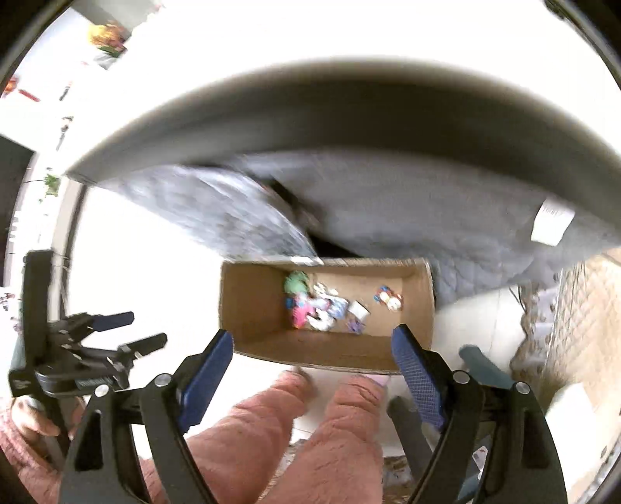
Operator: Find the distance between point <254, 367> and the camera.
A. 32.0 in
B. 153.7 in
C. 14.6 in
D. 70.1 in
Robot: A
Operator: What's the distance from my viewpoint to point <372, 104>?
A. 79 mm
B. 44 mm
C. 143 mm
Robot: A
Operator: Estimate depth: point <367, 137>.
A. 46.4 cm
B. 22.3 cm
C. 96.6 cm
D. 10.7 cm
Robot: D
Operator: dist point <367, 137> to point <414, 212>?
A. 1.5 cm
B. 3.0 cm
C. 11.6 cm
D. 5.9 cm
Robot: C
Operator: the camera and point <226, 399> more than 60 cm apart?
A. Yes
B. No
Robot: A
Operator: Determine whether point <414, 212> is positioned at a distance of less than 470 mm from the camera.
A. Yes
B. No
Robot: A
